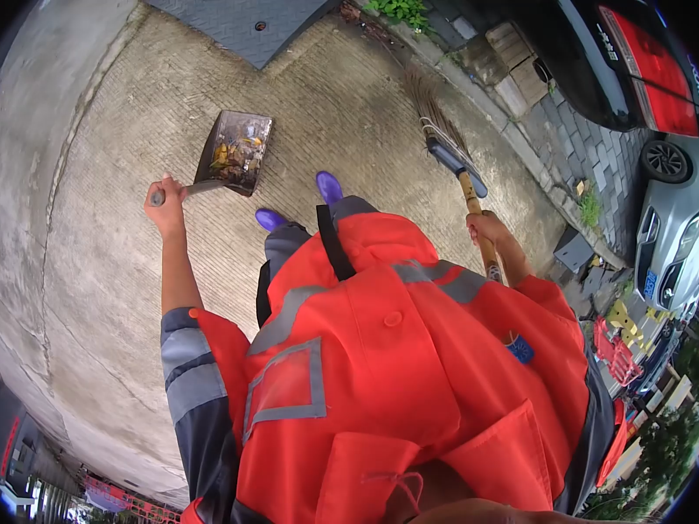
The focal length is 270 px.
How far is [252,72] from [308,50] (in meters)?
0.25

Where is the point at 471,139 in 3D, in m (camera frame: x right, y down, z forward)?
(0.621, -0.620, 1.155)

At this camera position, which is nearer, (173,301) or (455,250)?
(173,301)

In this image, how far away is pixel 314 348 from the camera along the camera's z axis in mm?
222

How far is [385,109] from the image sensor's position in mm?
1036

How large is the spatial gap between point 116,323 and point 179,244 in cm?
169.2

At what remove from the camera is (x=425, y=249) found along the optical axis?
47.7 cm

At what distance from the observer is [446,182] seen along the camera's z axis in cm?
122.8

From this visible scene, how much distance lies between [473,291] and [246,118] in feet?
3.58

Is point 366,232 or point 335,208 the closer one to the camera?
point 366,232

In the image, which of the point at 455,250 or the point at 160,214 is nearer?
the point at 160,214

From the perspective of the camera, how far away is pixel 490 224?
449mm

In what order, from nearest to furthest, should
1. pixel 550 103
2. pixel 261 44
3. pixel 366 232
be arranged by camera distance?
pixel 366 232 < pixel 261 44 < pixel 550 103

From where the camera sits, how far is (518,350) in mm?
211

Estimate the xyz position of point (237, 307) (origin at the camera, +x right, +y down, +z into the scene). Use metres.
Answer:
(-0.607, 0.245, 1.350)

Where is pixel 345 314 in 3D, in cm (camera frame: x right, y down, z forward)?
(-0.3, 4.5, 22.7)

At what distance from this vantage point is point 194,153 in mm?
966

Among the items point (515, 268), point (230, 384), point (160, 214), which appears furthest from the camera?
point (515, 268)

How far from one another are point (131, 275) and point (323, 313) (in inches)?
58.77

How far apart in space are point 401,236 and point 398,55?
3.215 feet

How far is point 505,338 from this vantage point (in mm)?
230

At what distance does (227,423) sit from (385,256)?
337mm

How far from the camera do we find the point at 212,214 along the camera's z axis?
1.13m
